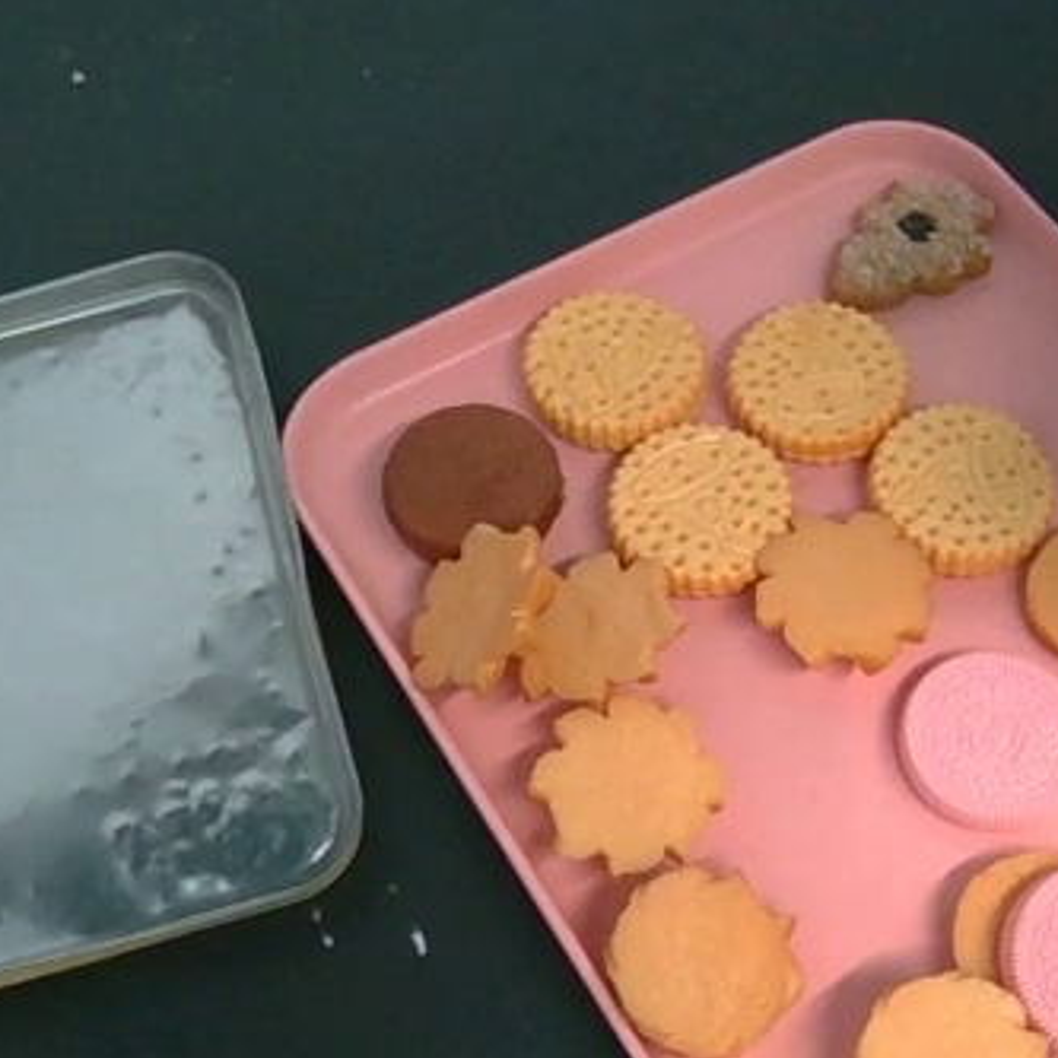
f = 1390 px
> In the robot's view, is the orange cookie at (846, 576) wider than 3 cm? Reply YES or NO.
YES
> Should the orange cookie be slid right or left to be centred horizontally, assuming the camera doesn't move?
left
